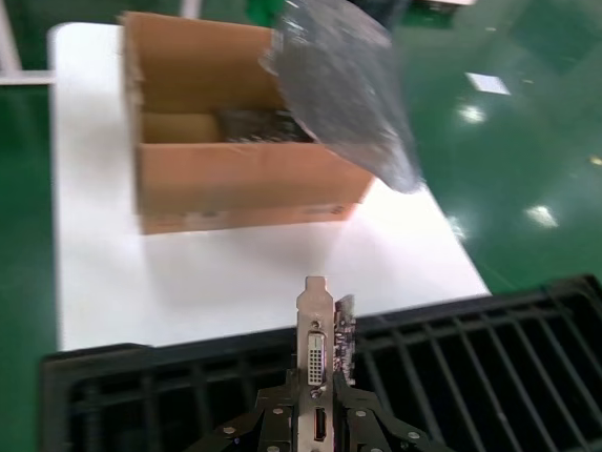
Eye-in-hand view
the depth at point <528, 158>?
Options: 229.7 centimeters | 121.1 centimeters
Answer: 229.7 centimeters
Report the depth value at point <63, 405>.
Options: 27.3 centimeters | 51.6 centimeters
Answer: 27.3 centimeters
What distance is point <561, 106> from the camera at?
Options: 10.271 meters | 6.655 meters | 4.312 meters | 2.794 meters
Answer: 2.794 meters
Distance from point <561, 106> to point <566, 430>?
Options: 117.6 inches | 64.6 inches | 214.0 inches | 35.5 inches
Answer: 117.6 inches
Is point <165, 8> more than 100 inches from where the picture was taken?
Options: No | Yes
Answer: No
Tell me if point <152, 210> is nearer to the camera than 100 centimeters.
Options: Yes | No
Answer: Yes
